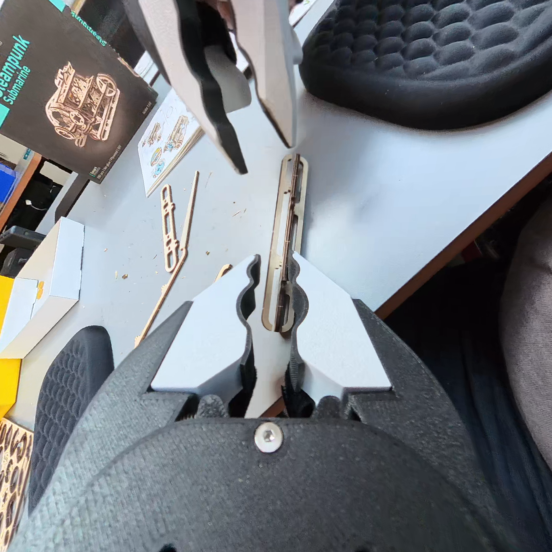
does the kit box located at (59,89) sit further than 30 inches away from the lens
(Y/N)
N

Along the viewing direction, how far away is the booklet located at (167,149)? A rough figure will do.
12 inches

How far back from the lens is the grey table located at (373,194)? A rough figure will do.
6 inches

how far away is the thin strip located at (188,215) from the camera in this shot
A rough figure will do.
10 inches

